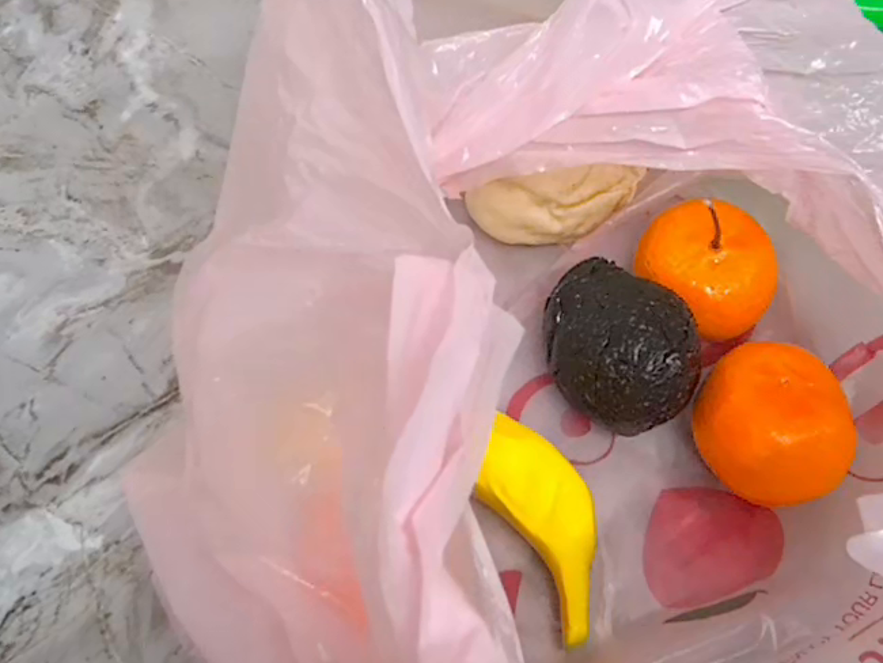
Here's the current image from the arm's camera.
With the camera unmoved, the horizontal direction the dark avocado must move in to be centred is left.
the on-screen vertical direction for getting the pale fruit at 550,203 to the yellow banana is down
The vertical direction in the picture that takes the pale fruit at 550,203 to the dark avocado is down.
